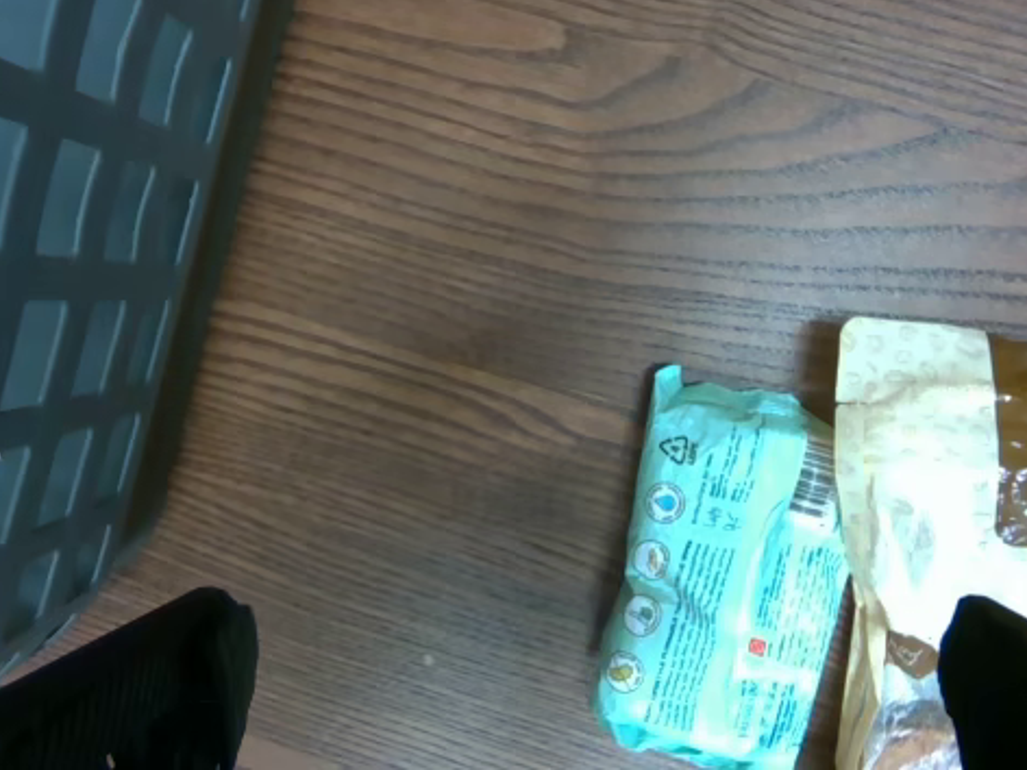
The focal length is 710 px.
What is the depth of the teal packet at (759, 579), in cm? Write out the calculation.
True size ~ 7.0 cm
Opposite edges: (629, 553), (840, 596)
Size in the image = sqrt((840 - 629)**2 + (596 - 553)**2) = 215 px
Distance from the camera = focal length * true size / size in the image = 710 * 7.0 / 215 = 23.1 cm
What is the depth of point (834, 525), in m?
0.226
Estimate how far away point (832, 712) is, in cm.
25.3
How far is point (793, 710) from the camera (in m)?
0.230
